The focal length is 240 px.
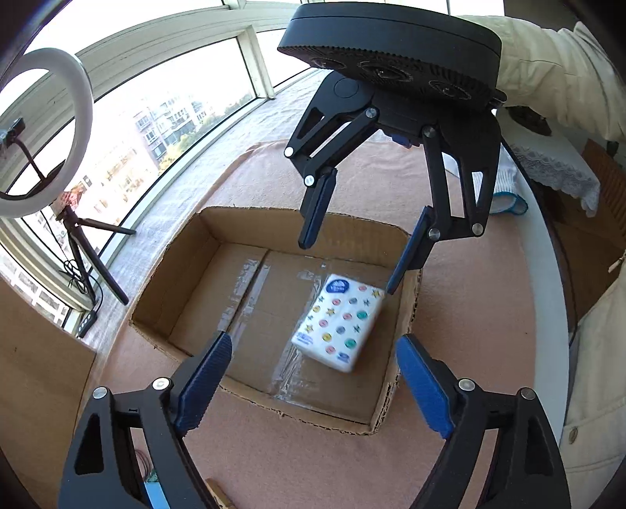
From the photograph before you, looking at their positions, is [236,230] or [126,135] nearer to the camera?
[236,230]

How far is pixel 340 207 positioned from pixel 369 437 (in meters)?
0.273

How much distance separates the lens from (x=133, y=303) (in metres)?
0.300

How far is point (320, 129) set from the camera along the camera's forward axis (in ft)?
0.441

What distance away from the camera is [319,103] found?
13.0cm

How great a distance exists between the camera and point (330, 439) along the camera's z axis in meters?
0.167

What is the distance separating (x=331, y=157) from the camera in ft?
0.443

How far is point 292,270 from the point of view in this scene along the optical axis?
0.886 feet

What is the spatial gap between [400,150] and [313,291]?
1.001 ft

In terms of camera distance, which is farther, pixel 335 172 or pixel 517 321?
pixel 517 321

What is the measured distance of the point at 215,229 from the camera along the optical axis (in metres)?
0.298

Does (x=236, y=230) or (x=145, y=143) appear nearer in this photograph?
(x=236, y=230)

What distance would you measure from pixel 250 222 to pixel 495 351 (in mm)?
299

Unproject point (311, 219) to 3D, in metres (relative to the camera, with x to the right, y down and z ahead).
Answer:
(-0.002, -0.031, 0.154)

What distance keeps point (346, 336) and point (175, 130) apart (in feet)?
2.235

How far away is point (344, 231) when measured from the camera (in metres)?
0.230

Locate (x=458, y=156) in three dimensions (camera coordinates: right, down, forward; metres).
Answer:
(0.077, -0.059, 0.102)

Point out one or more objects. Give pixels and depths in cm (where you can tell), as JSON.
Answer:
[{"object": "open cardboard box", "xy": [184, 282], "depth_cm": 26.8}, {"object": "tripod", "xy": [83, 247]}]
